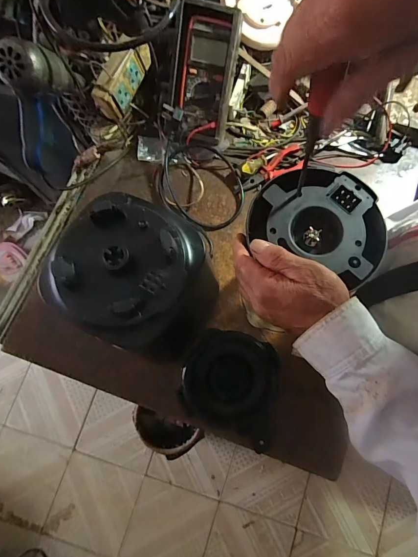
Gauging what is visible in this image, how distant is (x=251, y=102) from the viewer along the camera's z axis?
66.6 cm

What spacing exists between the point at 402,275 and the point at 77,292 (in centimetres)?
36.9

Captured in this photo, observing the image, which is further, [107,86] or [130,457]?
[130,457]

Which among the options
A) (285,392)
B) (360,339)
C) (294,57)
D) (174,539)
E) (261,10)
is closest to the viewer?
(294,57)

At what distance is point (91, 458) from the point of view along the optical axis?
1.196m

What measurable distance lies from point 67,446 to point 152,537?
0.437 metres

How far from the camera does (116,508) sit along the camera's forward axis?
3.620ft

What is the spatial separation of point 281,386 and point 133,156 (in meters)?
0.507

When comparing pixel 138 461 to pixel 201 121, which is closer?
pixel 201 121

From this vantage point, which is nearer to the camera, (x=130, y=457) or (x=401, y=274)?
(x=401, y=274)

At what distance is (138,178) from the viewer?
65.0 centimetres

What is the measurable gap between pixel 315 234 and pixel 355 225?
43 mm

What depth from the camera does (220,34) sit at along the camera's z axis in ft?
1.861

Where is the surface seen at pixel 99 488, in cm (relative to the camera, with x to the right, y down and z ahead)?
(-37.4, 73.8, 114.4)

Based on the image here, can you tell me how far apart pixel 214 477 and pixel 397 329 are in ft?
3.399

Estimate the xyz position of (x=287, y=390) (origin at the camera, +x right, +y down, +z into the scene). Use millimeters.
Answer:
(133, 187, 521)

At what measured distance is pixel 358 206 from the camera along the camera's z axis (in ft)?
1.135

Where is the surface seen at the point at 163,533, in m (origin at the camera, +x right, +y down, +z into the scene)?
(-0.143, 0.844, 1.048)

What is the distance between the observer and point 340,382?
28.7cm

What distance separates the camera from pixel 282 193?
0.356 m

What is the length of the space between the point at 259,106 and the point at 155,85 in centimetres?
20.2

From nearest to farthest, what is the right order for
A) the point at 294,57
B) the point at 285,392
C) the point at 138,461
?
the point at 294,57, the point at 285,392, the point at 138,461

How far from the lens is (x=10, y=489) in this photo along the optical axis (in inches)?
45.93
